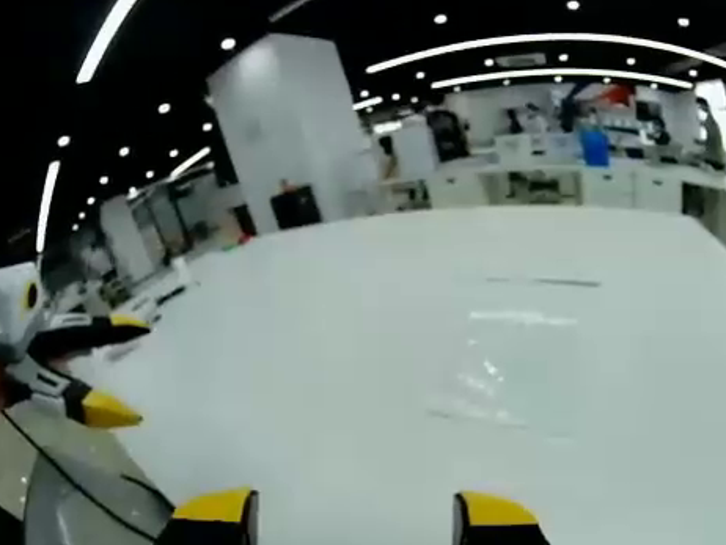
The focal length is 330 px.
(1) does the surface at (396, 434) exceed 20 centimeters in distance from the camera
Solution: Yes
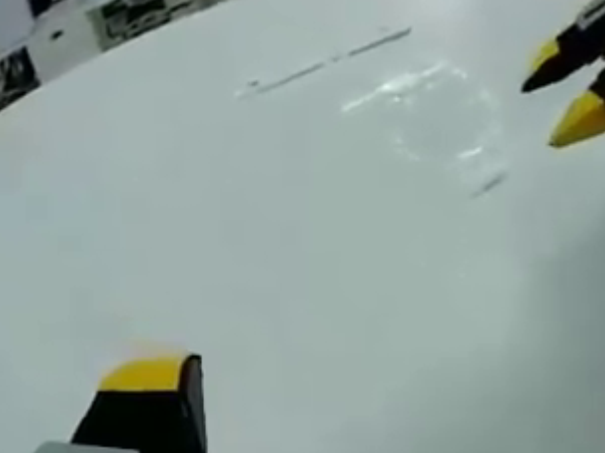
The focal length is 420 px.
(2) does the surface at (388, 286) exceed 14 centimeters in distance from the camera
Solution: Yes
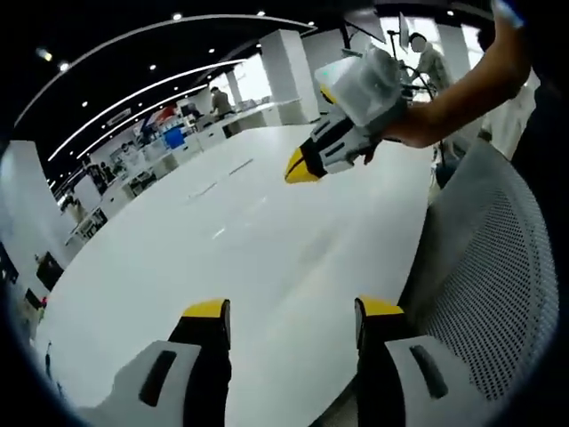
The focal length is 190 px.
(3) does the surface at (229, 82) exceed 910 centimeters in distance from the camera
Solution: No
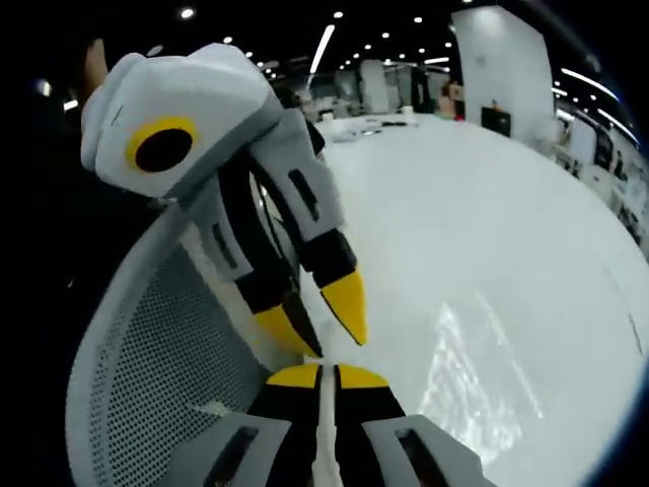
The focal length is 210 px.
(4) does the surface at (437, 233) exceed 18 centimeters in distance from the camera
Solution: Yes
